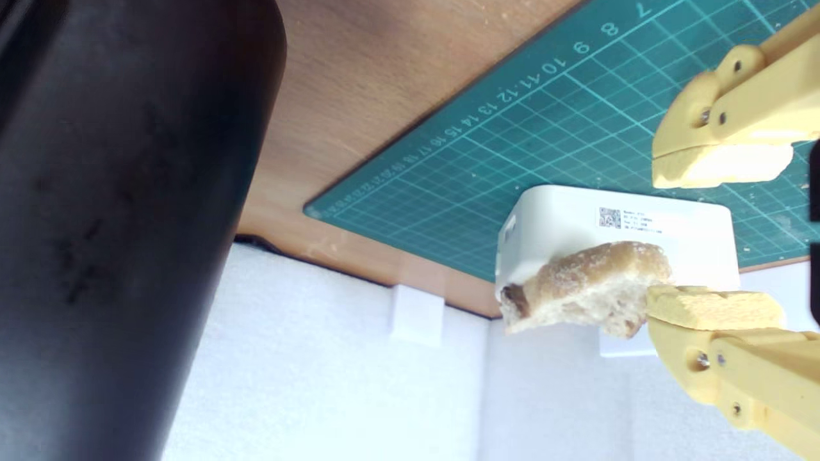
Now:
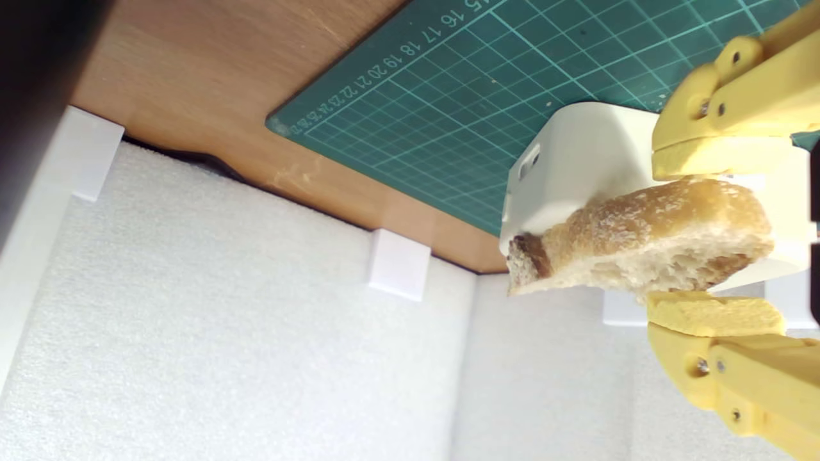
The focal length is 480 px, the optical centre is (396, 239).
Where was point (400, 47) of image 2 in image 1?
[403, 158]
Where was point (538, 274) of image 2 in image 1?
[521, 315]
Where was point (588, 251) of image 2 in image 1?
[549, 296]
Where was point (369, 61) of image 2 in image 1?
[381, 167]
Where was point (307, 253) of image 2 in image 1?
[336, 311]
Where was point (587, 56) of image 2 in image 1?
[536, 157]
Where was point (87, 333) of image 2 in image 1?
hidden
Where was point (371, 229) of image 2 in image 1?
[391, 285]
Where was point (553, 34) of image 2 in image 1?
[509, 146]
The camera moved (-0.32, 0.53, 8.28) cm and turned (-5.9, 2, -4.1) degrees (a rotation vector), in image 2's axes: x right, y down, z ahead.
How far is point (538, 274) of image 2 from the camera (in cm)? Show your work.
Same point in image 1: (521, 315)
Lens distortion: small
Corrected for the turn = (521, 315) rotated by (5.9, -2, 4.1) degrees = (498, 273)
Shift in x = 498 - 538 = -40 px
Pixels from centre = 498 - 396 = 102 px
Depth = (focal length * move right - pixels from centre * move ahead) / shift = (480 * (-0.32) - 102 * 8.28) / (-40) = (-153.6 - 844.56) / (-40) = -998.16 / (-40) = 25.0 cm
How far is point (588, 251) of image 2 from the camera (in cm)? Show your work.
Same point in image 1: (549, 296)
Lens distortion: small
Corrected for the turn = (549, 296) rotated by (5.9, -2, 4.1) degrees = (527, 256)
Shift in x = 527 - 588 = -61 px
Pixels from centre = 527 - 396 = 131 px
Depth = (focal length * move right - pixels from centre * move ahead) / shift = (480 * (-0.32) - 131 * 8.28) / (-61) = (-153.6 - 1084.68) / (-61) = -1238.28 / (-61) = 20.3 cm
